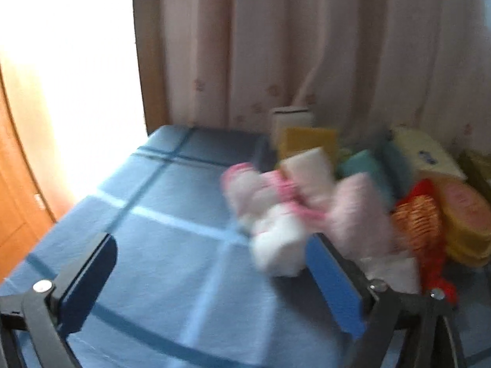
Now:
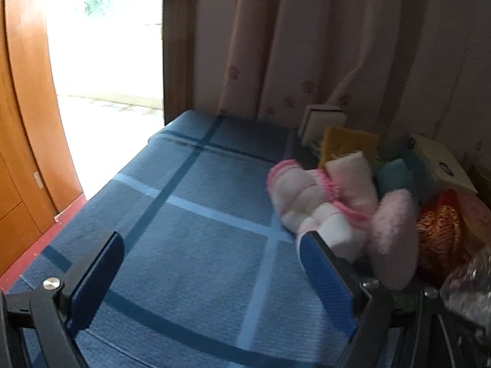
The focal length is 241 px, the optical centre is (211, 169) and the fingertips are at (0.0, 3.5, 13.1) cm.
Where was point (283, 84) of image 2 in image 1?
[249, 91]
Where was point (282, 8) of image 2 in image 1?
[234, 17]
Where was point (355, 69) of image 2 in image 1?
[316, 67]
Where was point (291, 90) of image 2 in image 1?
[257, 96]
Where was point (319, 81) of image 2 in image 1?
[285, 84]
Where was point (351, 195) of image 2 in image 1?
[307, 194]
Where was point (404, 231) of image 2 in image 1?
[363, 227]
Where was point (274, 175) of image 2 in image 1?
[226, 179]
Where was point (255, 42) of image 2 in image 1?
[214, 53]
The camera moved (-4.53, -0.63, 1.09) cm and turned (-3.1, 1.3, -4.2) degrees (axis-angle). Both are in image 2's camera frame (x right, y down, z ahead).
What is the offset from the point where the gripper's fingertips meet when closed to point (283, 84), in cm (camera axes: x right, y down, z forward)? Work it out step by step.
Same point in image 1: (249, 91)
Lens distortion: too large to triangulate
Depth by eye ≈ 30.1 cm
Right of the camera ≈ 9.7 cm
Down from the camera ≈ -11.4 cm
Offset = (right, down, depth) - fingertips = (9.7, -11.4, 30.1) - (0.0, 3.5, 13.1) = (9.7, -14.9, 17.0) cm
Would the fingertips close on that exact spot? no
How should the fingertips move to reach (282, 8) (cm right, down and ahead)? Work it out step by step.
Same point in image 1: (234, 17)
Lens distortion: too large to triangulate
Depth by eye ≈ 22.8 cm
Right of the camera ≈ 8.3 cm
Down from the camera ≈ -18.8 cm
Offset = (right, down, depth) - fingertips = (8.3, -18.8, 22.8) - (0.0, 3.5, 13.1) = (8.3, -22.3, 9.7) cm
Would the fingertips close on that exact spot? no
